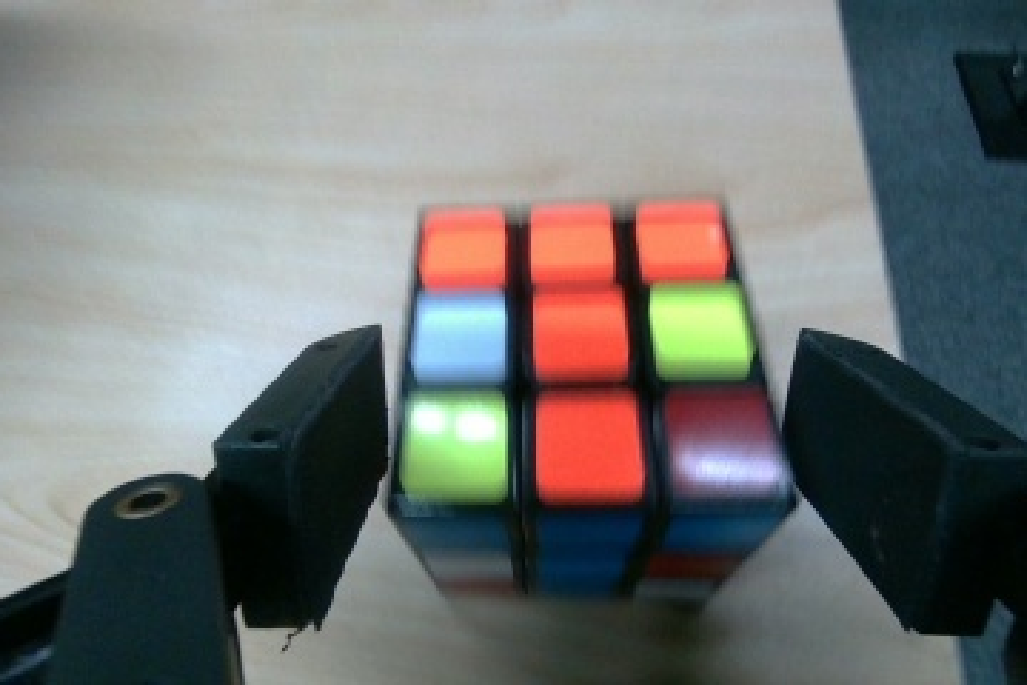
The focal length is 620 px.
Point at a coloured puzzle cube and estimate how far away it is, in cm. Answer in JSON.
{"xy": [589, 472], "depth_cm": 8.2}
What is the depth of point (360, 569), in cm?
13.6
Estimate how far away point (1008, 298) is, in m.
0.937
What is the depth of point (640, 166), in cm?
20.0
